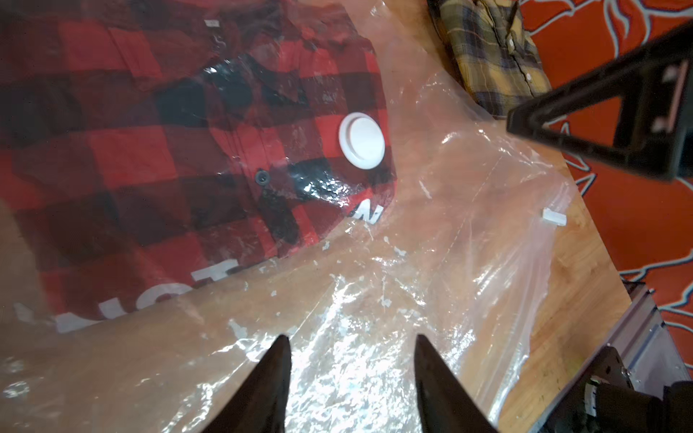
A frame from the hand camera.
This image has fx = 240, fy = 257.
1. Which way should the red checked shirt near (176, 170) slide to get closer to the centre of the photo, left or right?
Right.
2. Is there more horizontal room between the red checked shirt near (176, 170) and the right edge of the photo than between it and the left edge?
Yes.
